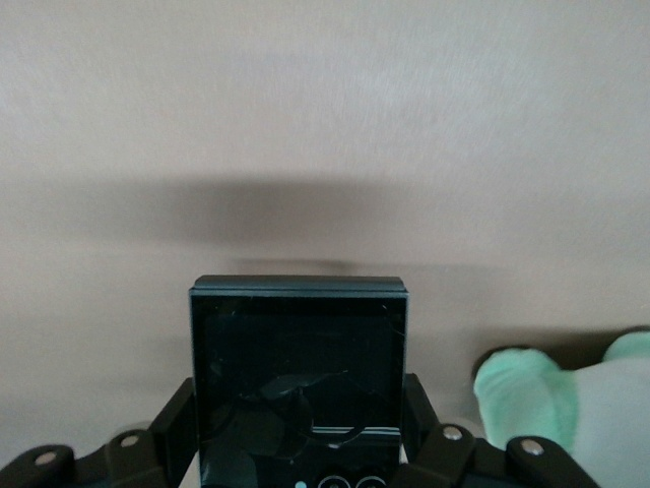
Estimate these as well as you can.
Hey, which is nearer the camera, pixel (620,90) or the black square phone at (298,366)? The black square phone at (298,366)
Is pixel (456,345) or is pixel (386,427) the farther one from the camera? Pixel (456,345)
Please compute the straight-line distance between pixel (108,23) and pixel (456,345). 21.4 cm
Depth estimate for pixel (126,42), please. 16.7 cm
